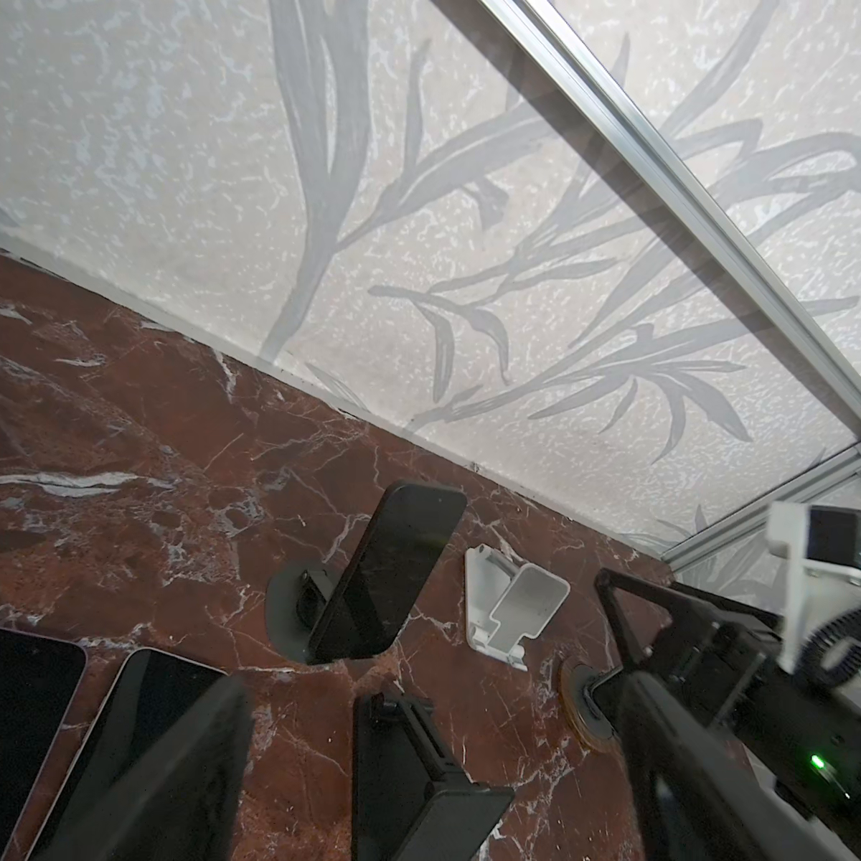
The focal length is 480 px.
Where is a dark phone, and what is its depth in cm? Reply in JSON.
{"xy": [412, 524], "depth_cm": 33.3}
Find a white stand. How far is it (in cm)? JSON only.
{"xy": [513, 596], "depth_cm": 47.7}
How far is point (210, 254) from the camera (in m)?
0.481
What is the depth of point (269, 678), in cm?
35.7
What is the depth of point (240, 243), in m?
0.477
